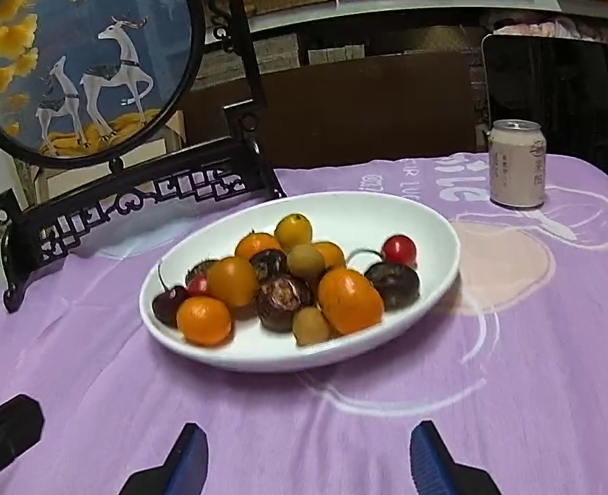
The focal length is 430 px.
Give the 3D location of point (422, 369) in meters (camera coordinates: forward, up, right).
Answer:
(0.243, -0.072, 0.072)

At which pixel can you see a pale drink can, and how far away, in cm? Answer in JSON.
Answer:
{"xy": [518, 164], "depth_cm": 40.1}

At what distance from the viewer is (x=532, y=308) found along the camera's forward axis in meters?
0.27

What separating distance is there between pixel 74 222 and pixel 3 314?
156mm

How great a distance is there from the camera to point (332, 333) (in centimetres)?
26.4

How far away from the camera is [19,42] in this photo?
0.39 meters

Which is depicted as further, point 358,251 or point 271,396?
point 358,251

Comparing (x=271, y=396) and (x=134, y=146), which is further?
(x=134, y=146)

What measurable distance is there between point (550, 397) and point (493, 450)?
0.05 m

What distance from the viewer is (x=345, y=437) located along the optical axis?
208 mm

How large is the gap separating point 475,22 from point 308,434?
1.26m

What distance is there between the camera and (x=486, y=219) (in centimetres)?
41.1

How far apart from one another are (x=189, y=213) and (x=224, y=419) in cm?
38.2

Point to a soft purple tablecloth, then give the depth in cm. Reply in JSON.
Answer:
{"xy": [560, 397], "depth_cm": 19.4}

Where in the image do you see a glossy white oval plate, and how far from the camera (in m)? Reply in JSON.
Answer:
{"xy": [428, 230], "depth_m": 0.352}

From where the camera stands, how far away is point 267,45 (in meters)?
1.14

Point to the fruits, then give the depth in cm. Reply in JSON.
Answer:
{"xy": [283, 286], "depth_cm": 29.3}

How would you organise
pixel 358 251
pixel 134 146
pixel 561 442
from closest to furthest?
1. pixel 561 442
2. pixel 358 251
3. pixel 134 146

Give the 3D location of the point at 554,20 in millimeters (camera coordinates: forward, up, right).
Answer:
(939, 684, 689)

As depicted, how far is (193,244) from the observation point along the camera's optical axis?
40.7cm

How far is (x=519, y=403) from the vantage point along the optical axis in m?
0.20
